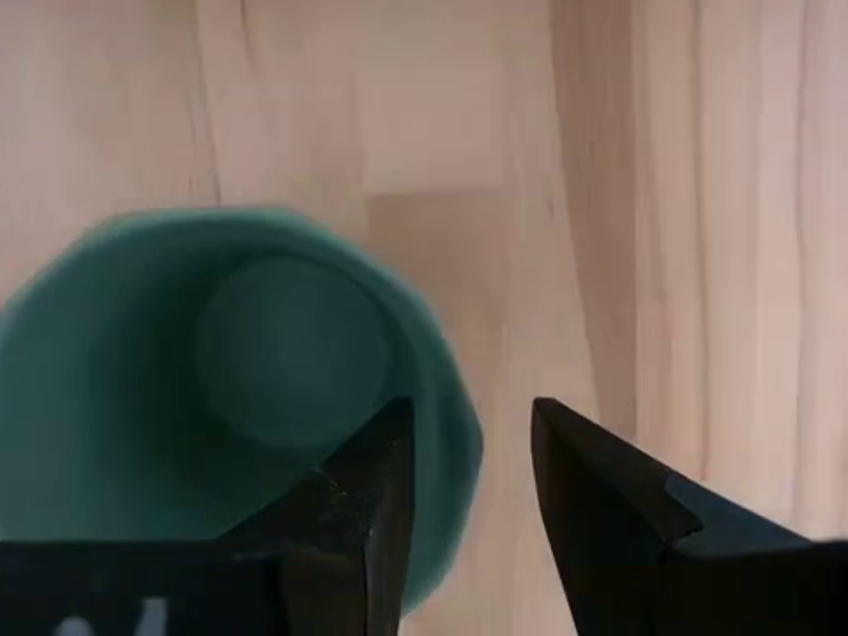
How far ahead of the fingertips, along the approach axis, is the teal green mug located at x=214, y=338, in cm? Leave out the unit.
7.2
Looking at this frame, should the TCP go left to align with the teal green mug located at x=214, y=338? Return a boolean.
true
